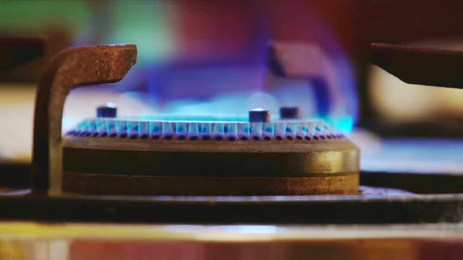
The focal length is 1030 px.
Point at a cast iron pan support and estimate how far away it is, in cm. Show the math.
Location: (55, 99)
Edges: (33, 192), (99, 46)
Size in the image = √((99 - 33)² + (192 - 46)²) = 160 px
True size ≈ 4.4 cm
Distance from the camera = focal length × true size / size in the image = 1030 × 4.4 / 160 = 28.3 cm
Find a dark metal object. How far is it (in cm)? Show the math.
Location: (209, 166)
Edges: (65, 166), (357, 168)
Size in the image = √((357 - 65)² + (168 - 166)²) = 292 px
True size ≈ 8.7 cm
Distance from the camera = focal length × true size / size in the image = 1030 × 8.7 / 292 = 30.7 cm
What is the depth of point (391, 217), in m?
0.261
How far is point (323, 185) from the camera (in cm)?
31.8
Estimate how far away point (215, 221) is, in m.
0.257
